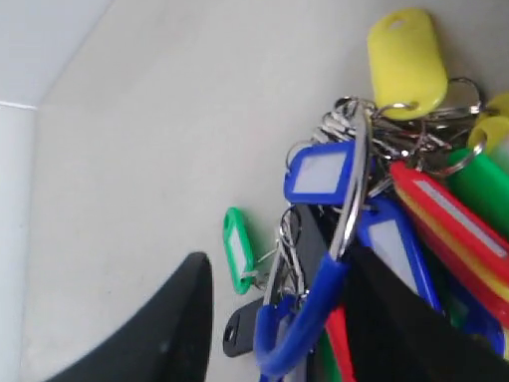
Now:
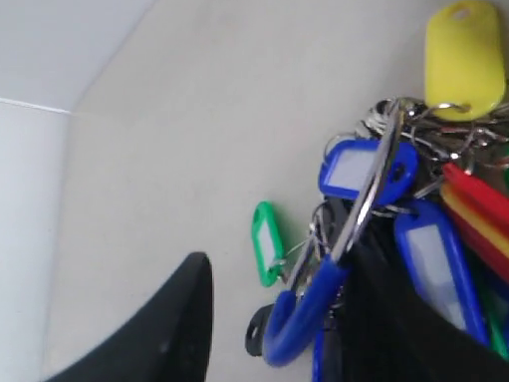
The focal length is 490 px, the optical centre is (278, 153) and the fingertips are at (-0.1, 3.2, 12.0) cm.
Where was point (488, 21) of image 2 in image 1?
[423, 29]
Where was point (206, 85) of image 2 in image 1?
[169, 85]
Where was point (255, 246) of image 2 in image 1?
[227, 252]
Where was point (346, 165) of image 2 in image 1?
[308, 172]
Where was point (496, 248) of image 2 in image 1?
[448, 247]
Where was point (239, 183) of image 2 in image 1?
[207, 187]
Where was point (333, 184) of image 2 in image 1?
[298, 191]
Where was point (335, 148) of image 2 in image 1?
[296, 156]
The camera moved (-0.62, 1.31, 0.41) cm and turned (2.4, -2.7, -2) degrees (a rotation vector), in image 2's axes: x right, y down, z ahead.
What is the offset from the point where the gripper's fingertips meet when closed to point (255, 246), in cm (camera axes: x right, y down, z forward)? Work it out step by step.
In image 1: (227, 252)
Lens distortion: small
With the camera's turn undone = (227, 252) rotated by (-2.4, 2.7, 2) degrees = (246, 272)
Disparity in y = 272 − 246 = 26 px
Pixels from centre = 272 − 153 = 119 px
Depth = (focal length × move down − pixels from centre × move ahead) / disparity = (490 × 1.31 − 119 × 0.41) / 26 = (641.9 − 48.79) / 26 = 593.11 / 26 = 22.8 cm
Right of the camera = (x − centre x) × depth / focal length = (255 − 278) × 22.8 / 490 = -1.1 cm
Down from the camera = (y − centre y) × depth / focal length = (246 − 153) × 22.8 / 490 = 4.3 cm
From the fingertips = (right, down, depth) − fingertips = (-1.1, 4.3, 22.8) − (-0.1, 3.2, 12.0) = (-1.0, 1.1, 10.8) cm
Between the fingers? no
